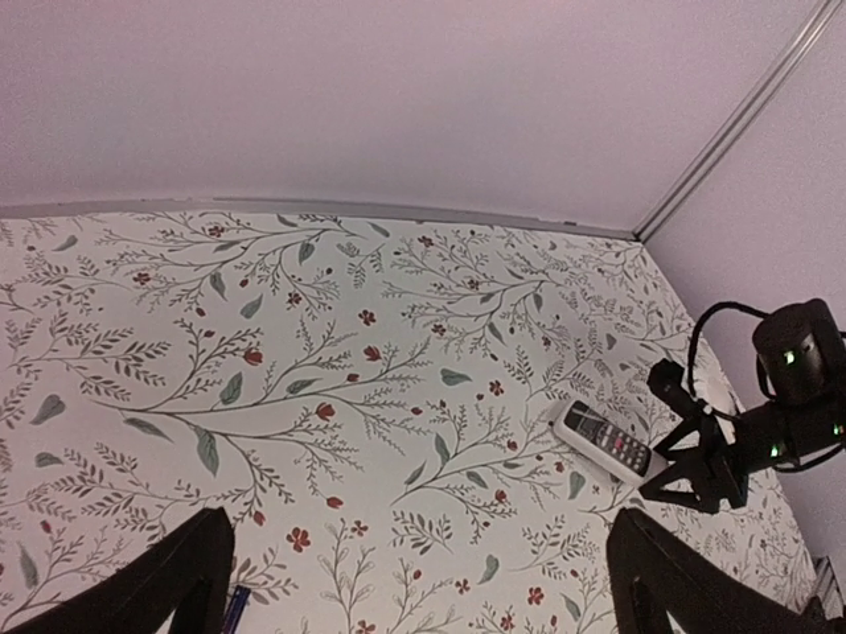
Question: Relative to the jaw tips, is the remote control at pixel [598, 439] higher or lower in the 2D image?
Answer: Higher

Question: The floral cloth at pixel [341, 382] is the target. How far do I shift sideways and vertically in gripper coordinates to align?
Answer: Left 6.6 cm, down 12.4 cm

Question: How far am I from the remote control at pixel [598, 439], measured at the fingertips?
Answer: Around 36.6 cm

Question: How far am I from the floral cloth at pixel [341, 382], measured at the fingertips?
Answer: Around 28.6 cm

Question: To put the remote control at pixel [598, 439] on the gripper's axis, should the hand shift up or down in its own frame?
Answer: Down

